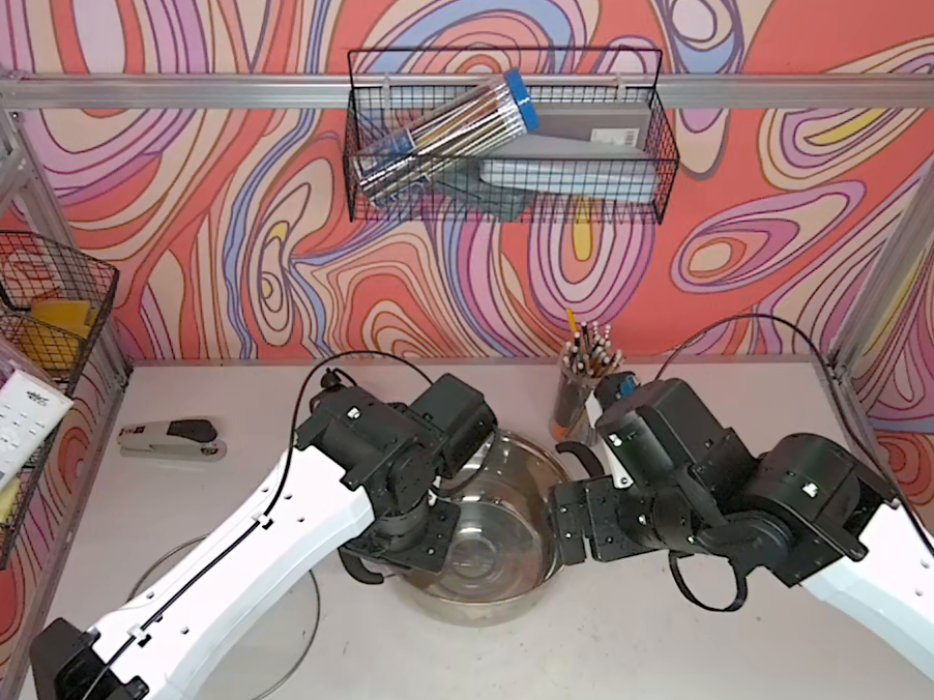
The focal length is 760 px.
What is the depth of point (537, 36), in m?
0.89
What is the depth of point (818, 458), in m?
0.46
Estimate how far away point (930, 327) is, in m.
1.05
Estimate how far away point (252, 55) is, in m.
0.91
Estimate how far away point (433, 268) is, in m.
1.14
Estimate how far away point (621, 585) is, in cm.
98.3
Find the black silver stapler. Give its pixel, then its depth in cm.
(175, 438), 107.6 cm
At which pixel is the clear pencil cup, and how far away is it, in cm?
(590, 353), 100.6 cm
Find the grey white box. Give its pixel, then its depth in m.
(578, 152), 0.893 m
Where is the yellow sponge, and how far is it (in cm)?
(55, 328), 79.0 cm
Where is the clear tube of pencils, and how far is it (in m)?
(502, 111), 0.788 m
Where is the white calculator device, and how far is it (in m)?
(23, 417), 0.693 m
